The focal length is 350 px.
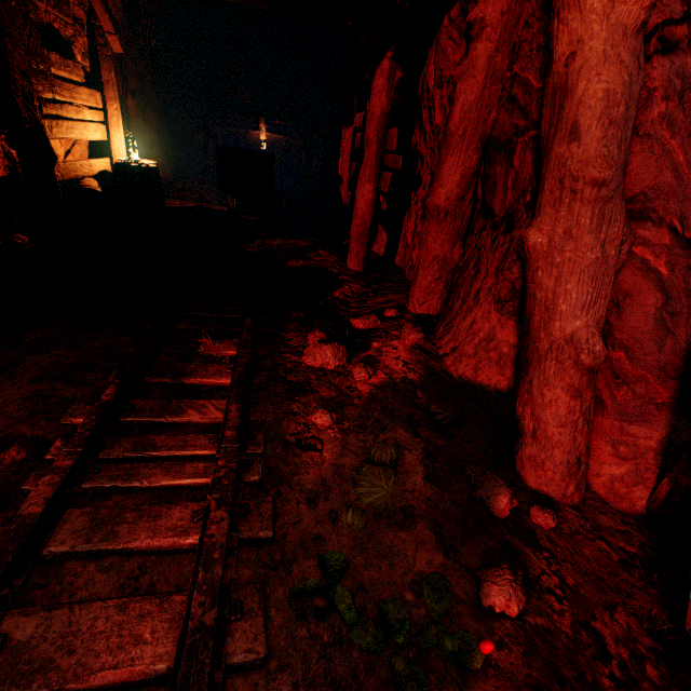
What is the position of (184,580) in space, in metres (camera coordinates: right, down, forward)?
(-0.66, 0.95, 1.40)

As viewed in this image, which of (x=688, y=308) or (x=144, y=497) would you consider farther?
(x=688, y=308)

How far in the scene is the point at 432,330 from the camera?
11.0 feet

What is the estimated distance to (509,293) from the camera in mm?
2559

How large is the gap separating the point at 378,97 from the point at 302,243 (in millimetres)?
2612

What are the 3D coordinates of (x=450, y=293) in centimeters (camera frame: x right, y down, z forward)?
(112, -56, 369)

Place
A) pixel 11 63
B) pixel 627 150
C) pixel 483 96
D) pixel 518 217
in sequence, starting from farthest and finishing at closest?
pixel 11 63 → pixel 483 96 → pixel 518 217 → pixel 627 150

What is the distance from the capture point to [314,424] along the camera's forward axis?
2.17 meters

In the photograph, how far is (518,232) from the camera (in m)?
2.56

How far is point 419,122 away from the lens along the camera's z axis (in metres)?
4.97

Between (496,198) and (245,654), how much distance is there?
10.7ft

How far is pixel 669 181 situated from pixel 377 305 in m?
2.72

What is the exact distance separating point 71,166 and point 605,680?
7555 millimetres

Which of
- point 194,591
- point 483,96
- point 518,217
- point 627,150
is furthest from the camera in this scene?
point 483,96

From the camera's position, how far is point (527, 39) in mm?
2484

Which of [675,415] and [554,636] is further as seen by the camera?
[675,415]

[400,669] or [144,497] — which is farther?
[144,497]

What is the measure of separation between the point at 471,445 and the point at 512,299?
3.69 ft

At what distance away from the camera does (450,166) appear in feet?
10.0

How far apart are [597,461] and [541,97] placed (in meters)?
2.40

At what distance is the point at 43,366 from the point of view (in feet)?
7.77

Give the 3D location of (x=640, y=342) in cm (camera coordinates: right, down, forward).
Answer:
(160, -1, 187)

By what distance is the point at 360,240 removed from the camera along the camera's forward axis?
5152 millimetres
